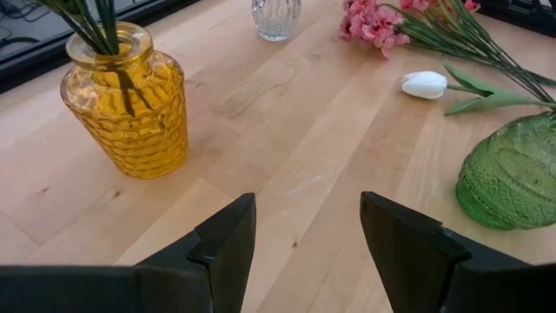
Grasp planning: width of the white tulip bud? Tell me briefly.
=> About 2.9 centimeters.
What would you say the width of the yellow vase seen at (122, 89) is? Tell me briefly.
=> 7.0 centimeters or so.
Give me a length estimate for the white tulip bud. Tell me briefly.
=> I make the white tulip bud about 4.7 centimeters.
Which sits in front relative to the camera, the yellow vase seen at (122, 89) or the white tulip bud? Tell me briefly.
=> It's the yellow vase.
